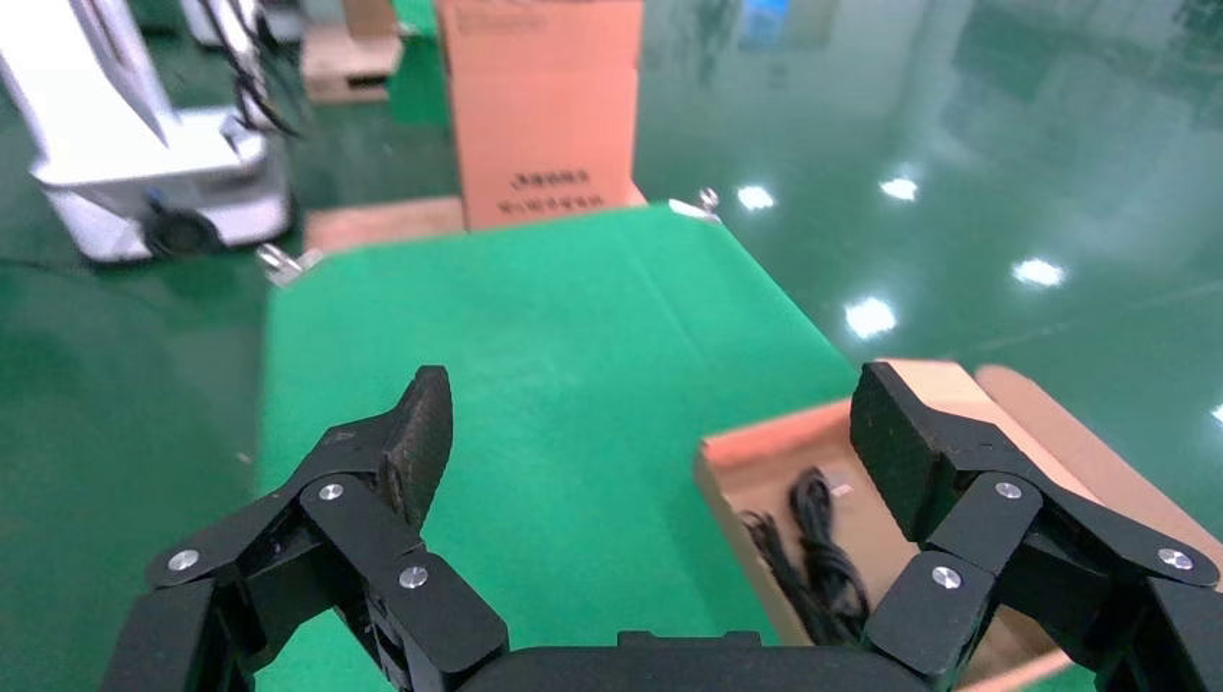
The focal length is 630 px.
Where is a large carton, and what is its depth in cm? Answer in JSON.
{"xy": [541, 108], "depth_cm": 141.6}
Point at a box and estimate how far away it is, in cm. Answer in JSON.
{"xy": [779, 433], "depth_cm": 57.7}
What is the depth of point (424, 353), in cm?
68.8
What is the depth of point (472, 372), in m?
0.67
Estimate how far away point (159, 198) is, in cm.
190.8
